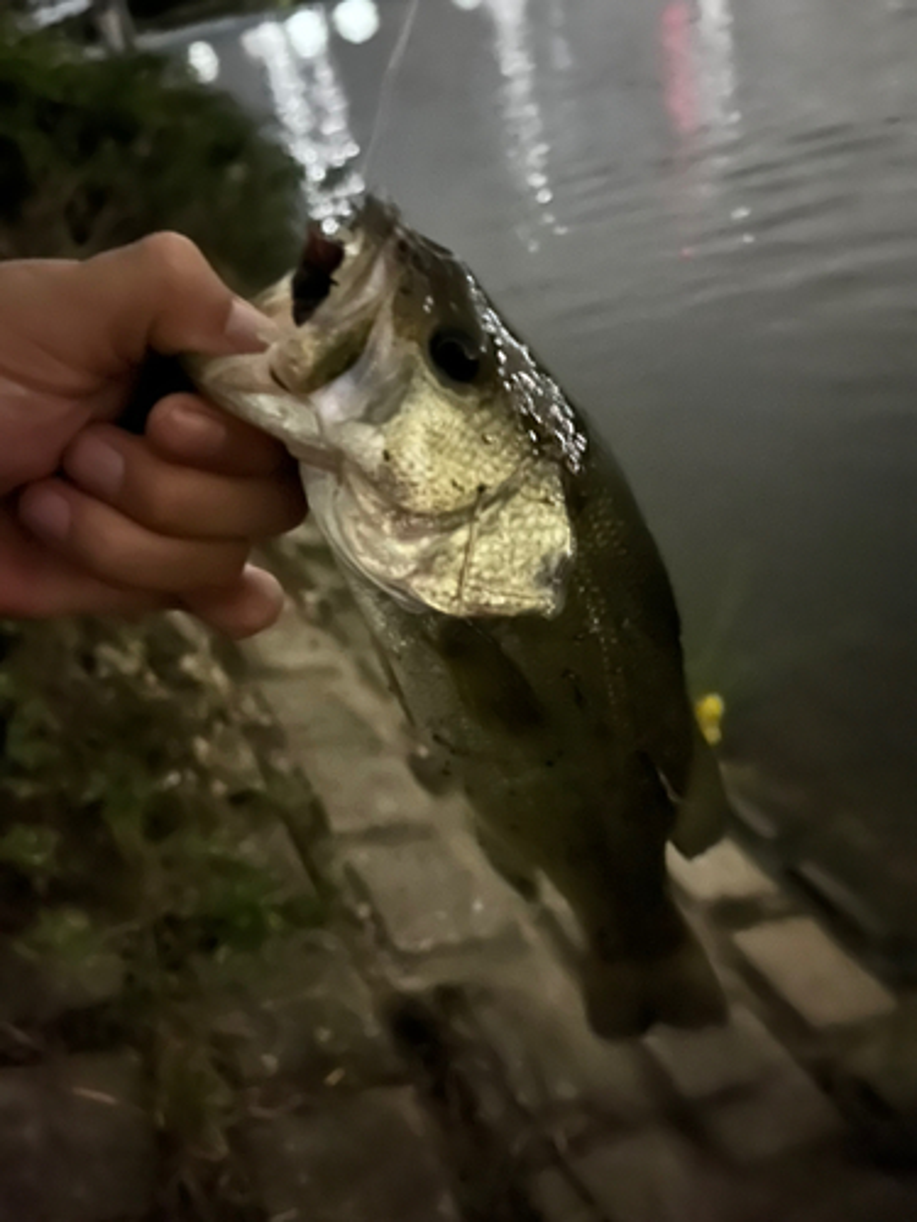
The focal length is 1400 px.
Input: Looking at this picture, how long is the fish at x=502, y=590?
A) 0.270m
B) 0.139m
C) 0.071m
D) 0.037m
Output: A
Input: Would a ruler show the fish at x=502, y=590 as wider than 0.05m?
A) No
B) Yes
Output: B
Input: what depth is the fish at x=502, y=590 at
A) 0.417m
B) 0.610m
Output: A
